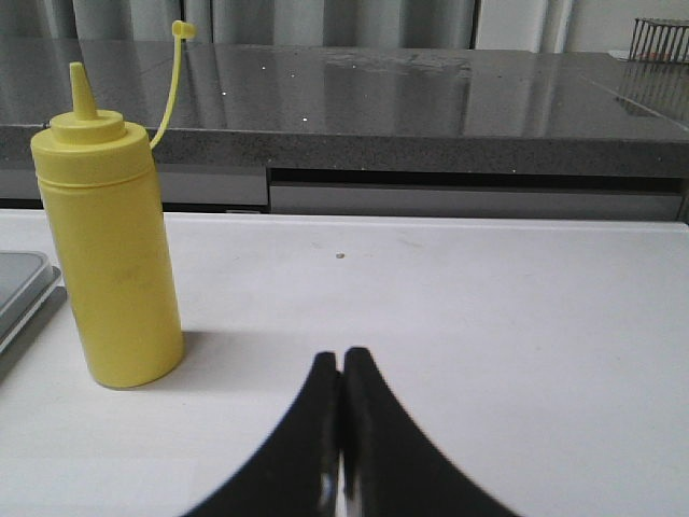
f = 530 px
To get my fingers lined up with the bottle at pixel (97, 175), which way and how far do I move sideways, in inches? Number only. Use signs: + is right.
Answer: -5.3
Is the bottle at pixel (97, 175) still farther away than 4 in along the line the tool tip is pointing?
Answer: Yes
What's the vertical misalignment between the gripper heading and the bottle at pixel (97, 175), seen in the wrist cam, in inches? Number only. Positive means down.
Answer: -0.3
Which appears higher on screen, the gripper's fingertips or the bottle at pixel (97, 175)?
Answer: The bottle at pixel (97, 175)
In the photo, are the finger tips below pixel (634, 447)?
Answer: No
